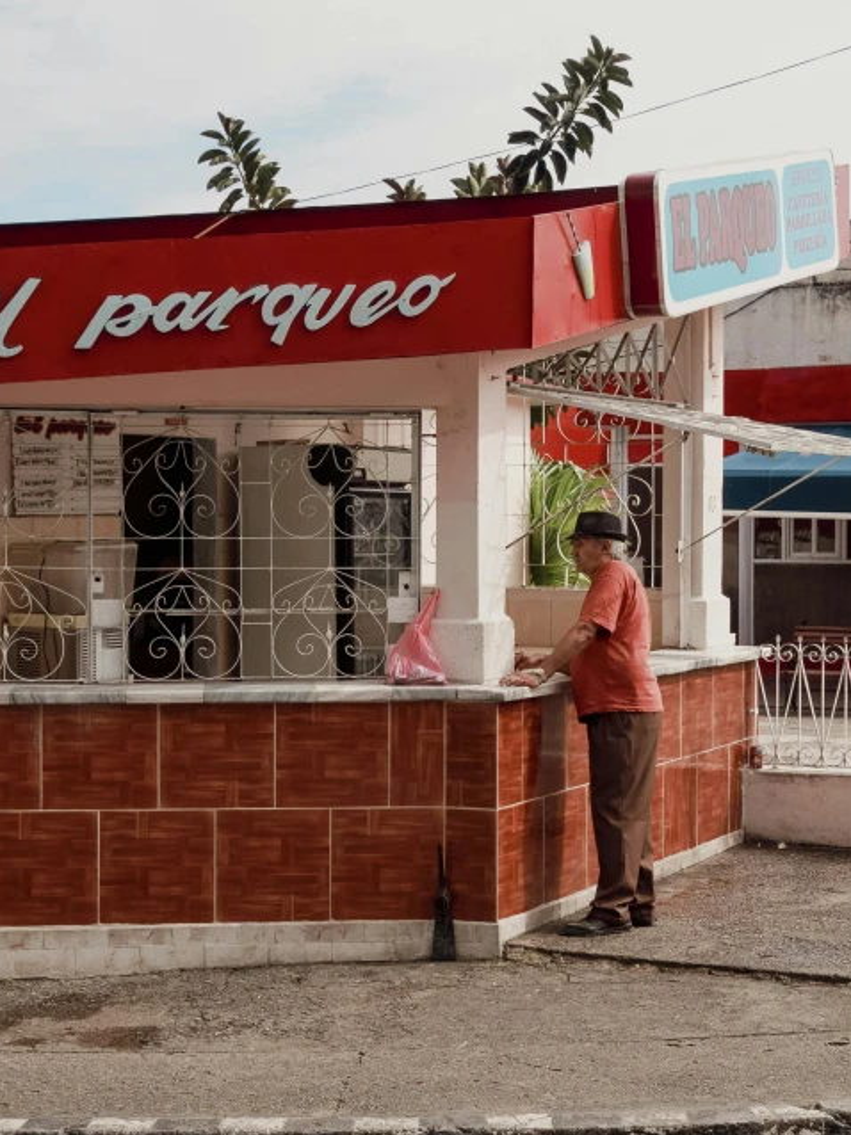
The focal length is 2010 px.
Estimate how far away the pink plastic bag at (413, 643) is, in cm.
832.8
